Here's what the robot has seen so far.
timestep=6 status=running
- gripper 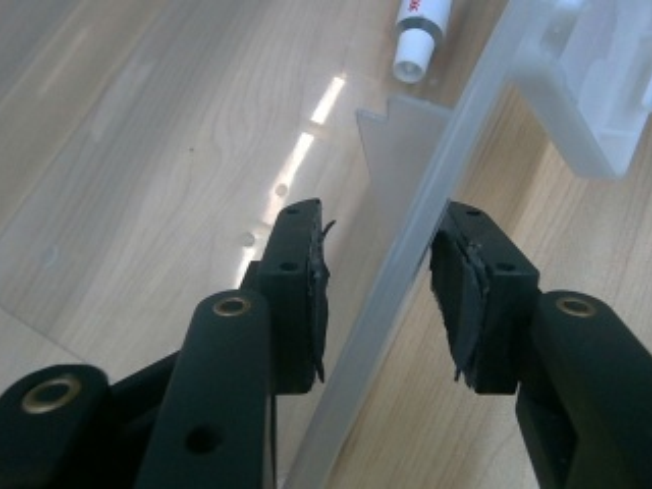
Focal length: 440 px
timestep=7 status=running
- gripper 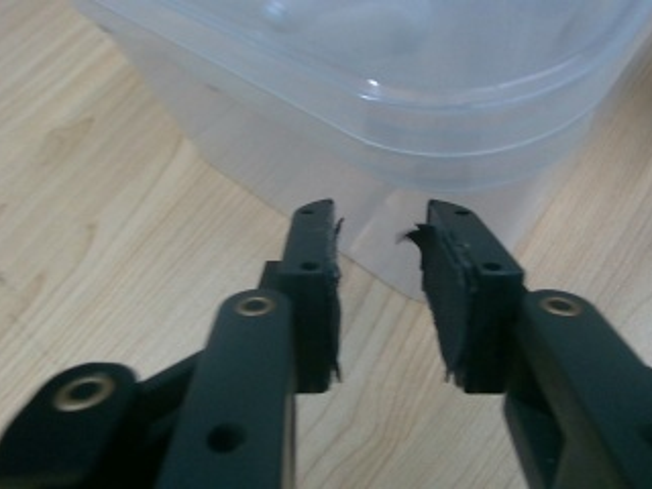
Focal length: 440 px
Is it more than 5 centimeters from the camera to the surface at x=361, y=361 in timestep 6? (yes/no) yes
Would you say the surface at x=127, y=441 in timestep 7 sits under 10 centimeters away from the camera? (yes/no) yes
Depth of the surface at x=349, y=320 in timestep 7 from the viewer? It's 17.7 centimeters away.
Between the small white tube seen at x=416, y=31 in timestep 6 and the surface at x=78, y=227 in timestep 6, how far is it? About 16.6 centimeters, straight-line.
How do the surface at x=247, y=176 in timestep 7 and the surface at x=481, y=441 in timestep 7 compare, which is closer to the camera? I'd say the surface at x=481, y=441 in timestep 7.
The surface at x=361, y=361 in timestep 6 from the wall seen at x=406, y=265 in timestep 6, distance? It's about 1.8 centimeters.
